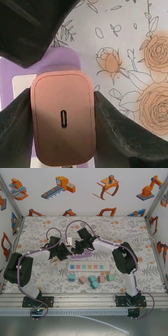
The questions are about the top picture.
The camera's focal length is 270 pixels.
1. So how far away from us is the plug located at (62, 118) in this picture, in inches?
4.8 inches
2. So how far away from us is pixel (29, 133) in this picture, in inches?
5.0 inches
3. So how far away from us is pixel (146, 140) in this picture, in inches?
3.3 inches
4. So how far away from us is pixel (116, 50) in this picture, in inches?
7.8 inches
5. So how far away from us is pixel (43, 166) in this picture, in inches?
6.6 inches
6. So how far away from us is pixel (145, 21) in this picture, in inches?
7.9 inches
